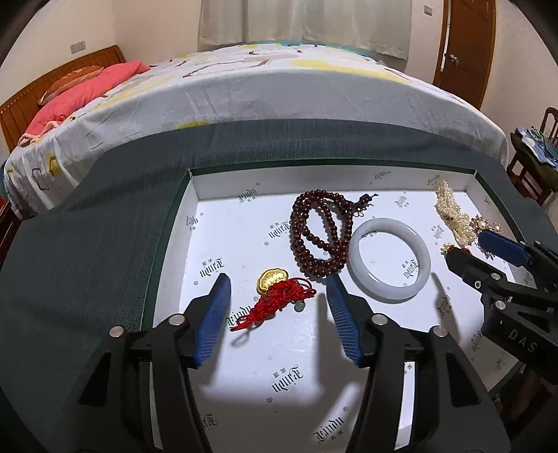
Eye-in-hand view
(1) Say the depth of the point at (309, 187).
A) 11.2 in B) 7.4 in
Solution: B)
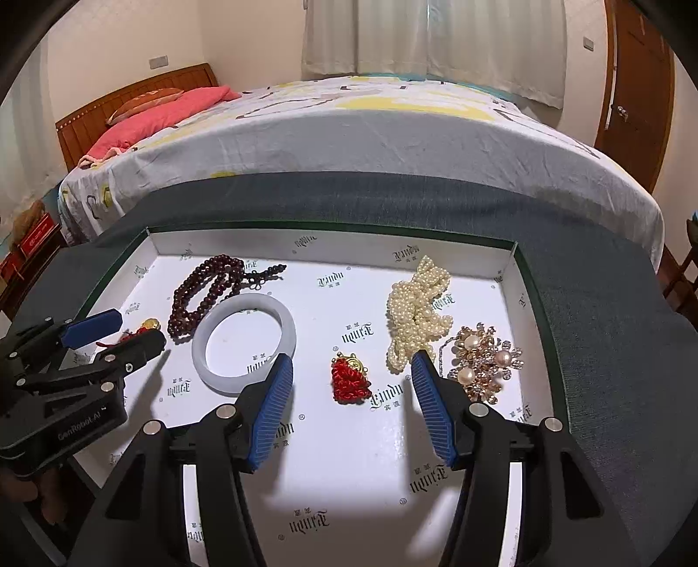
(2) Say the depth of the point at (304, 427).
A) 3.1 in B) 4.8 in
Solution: B)
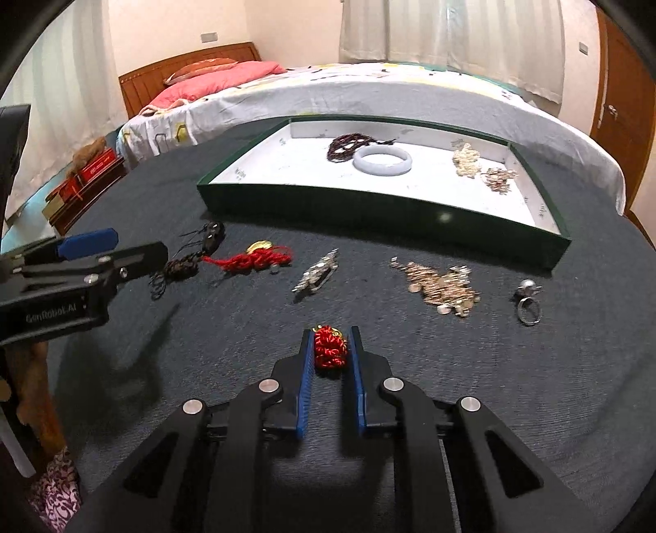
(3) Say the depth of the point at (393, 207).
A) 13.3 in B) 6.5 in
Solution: B)
